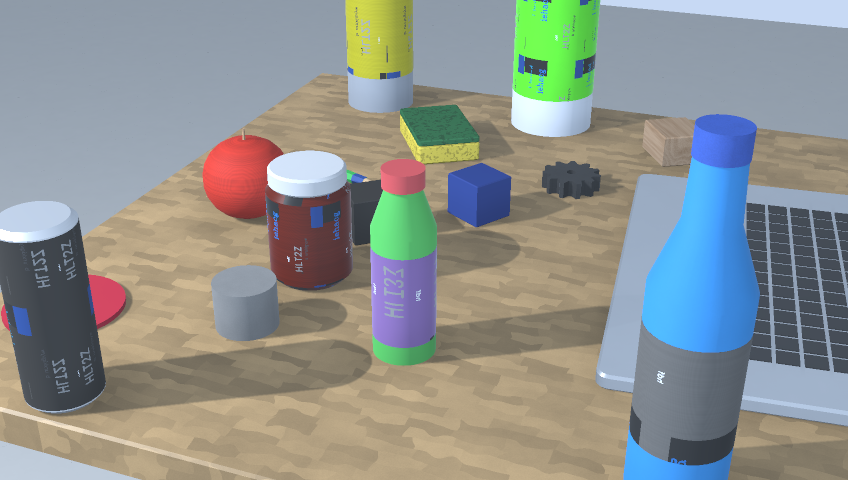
Estimate the real-world distance between point <384, 110> and the sponge at <439, 134>. Reply in plain English.
Between point <384, 110> and the sponge at <439, 134>, the distance is 14.8 centimetres.

Does the sponge at <439, 134> appear deeper in the image than point <77, 287>? True or false?
true

What's the distance to the block at <669, 140> from the camera position? Reply in plain English.
From the lens, the block at <669, 140> is about 104.3 centimetres away.

The gear at <571, 179> is how far from the camera? Reply in plain English.
The photo places the gear at <571, 179> at a depth of 98.9 centimetres.

